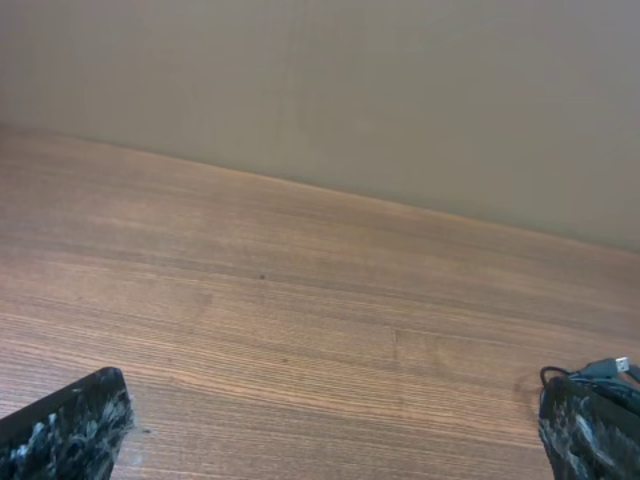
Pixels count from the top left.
1. closest to cam between the spot at (594, 419) and the spot at (31, 338)?
the spot at (594, 419)
2. Under 20 cm from the camera, the spot at (403, 124)? True or false?
false
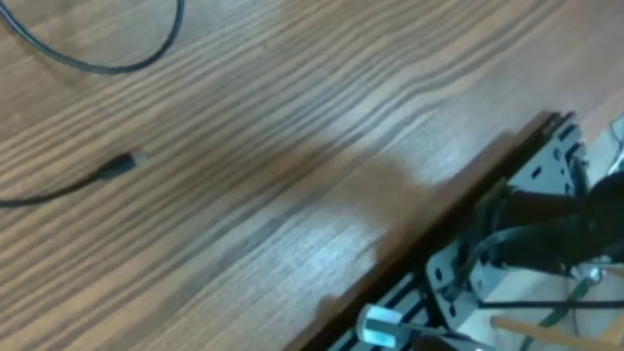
3. closest to cam between the spot at (431, 315) and the spot at (512, 19)?
the spot at (431, 315)
4. Under 70 cm from the camera, the spot at (542, 261)? True or false?
true
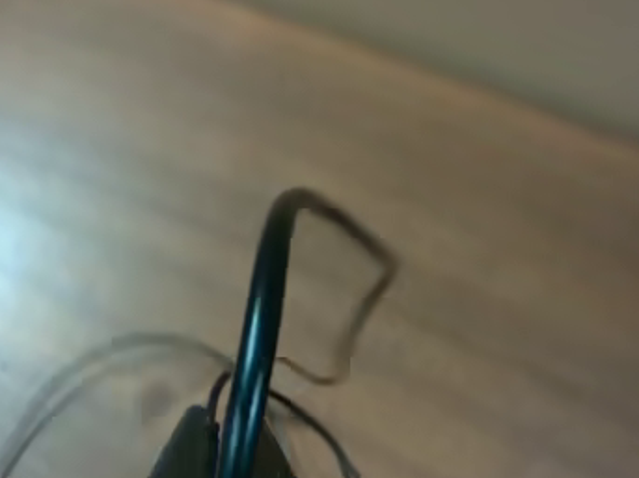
5. closest to cam between the spot at (356, 469) and the spot at (595, 49)?
the spot at (356, 469)
6. Under 100 cm from the camera, the spot at (94, 66)? True or false?
true
